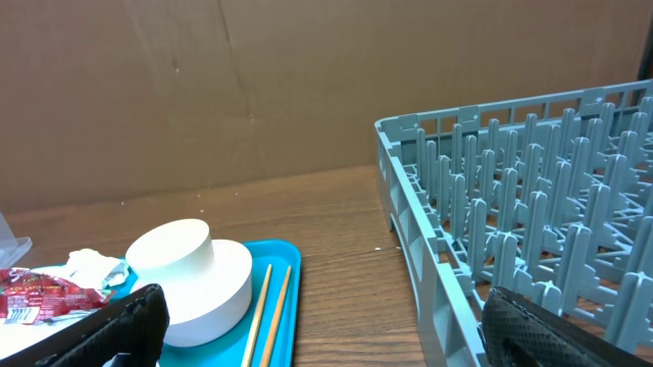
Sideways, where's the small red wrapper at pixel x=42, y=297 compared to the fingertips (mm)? left by 308mm
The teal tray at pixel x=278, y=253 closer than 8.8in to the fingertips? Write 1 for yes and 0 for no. 0
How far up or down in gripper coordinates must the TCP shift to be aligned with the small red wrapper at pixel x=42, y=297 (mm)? down by 191mm
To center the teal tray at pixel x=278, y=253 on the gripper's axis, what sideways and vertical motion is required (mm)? left by 58mm / down by 180mm
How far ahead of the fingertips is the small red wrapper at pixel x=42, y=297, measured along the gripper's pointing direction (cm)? 19.8cm
